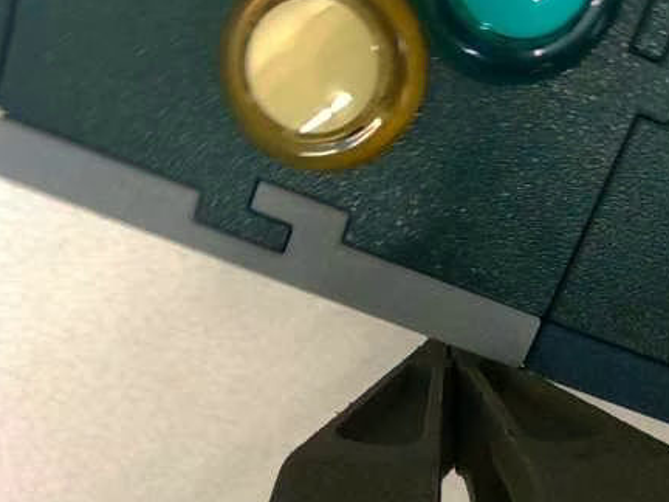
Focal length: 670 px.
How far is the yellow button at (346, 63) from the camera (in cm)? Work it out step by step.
Real size ≈ 3.2 cm
Edges: (223, 63), (426, 63)
Size in pixels = 426 - 223 = 203 px
Depth = focal length · real size / size in pixels = 670 · 3.2 / 203 = 10.6 cm
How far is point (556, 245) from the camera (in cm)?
11.6
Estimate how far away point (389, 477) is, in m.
0.079
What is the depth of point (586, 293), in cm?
11.8
